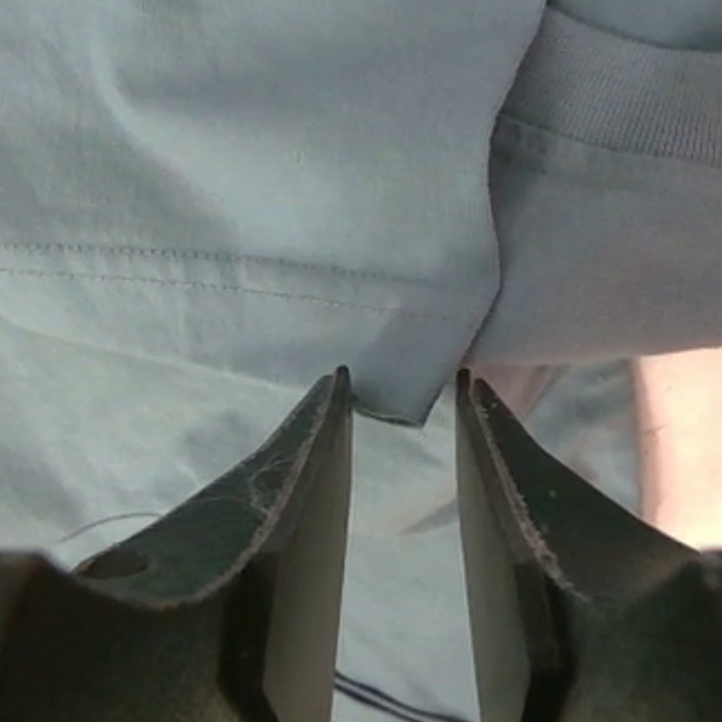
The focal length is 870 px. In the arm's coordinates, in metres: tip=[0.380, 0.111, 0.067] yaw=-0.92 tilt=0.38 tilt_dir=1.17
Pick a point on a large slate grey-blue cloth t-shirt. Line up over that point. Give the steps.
Large slate grey-blue cloth t-shirt: at (161, 81)
Spot straight below the gripper: (435, 291)
Error right in the image ≈ -0.058 m
Error up in the image ≈ 0.038 m
Image right, in the arm's axes = (cos(yaw), sin(yaw)) = (cos(-0.92), sin(-0.92)) = (0.606, -0.796)
Image up, in the arm's axes = (-sin(yaw), cos(yaw)) = (0.796, 0.606)
Move = error right × image right + error up × image up = -0.058 × (0.606, -0.796) + 0.038 × (0.796, 0.606) = (-0.005, 0.069) m
Goal = tip + move = (0.380, 0.111) + (-0.005, 0.069) = (0.375, 0.180) m
Length of the move = √((-0.005)² + 0.069²) = 0.069 m
Lined up before moving (within 0.02 m)? 0.069 ≥ 0.02, so no
